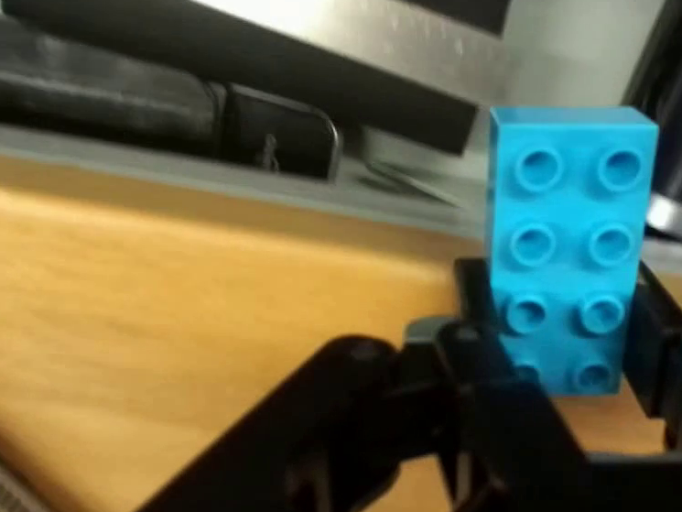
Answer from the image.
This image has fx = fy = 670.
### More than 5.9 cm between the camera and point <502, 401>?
yep

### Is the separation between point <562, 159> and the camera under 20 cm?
yep

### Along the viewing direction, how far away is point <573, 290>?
Looking through the camera, point <573, 290> is about 14.4 cm away.

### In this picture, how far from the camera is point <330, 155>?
The scene depth at point <330, 155> is 28.8 cm.

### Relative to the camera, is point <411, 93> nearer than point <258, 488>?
nope

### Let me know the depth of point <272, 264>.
Along the camera's viewing axis, point <272, 264> is 16.4 cm out.

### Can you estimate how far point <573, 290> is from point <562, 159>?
A string stretched from point <562, 159> to point <573, 290> would measure 3.0 cm.

